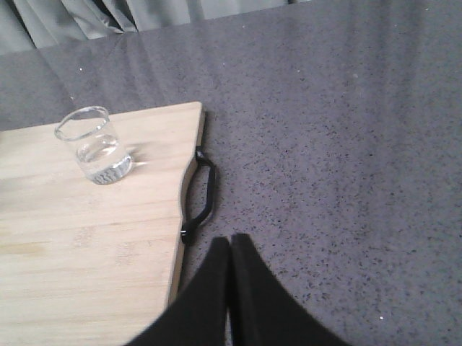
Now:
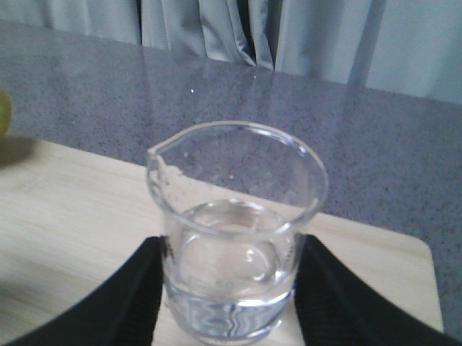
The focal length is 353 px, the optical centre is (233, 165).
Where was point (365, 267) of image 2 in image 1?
[168, 122]
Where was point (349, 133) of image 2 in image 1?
[184, 59]
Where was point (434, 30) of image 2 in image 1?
out of view
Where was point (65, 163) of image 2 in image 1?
[14, 137]
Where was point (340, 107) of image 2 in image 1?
[181, 43]
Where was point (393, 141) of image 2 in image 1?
[210, 54]
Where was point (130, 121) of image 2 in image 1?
[45, 104]
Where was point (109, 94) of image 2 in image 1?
[25, 93]
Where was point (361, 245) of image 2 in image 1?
[168, 114]
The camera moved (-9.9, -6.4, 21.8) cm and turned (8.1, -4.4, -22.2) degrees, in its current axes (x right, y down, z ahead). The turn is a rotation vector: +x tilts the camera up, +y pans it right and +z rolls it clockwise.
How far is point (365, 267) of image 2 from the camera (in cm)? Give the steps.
Match in image 1: (168, 122)
Lens distortion: small
With the camera's turn undone = (168, 122) rotated by (-8.1, 4.4, 22.2) degrees = (207, 155)
Shift in x = 207 - 365 = -158 px
Pixels from centre = 207 - 233 = -26 px
Depth = (focal length * move right - pixels from centre * move ahead) / shift = (353 * (-9.9) - (-26) * 21.8) / (-158) = (-3494.7 - (-566.8)) / (-158) = -2927.9 / (-158) = 18.5 cm
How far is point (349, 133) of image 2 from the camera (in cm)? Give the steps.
Match in image 1: (184, 59)
Lens distortion: small
With the camera's turn undone = (184, 59) rotated by (-8.1, 4.4, 22.2) degrees = (245, 106)
Shift in x = 245 - 349 = -104 px
Pixels from centre = 245 - 233 = 12 px
Depth = (focal length * move right - pixels from centre * move ahead) / shift = (353 * (-9.9) - 12 * 21.8) / (-104) = (-3494.7 - 261.6) / (-104) = -3756.3 / (-104) = 36.1 cm
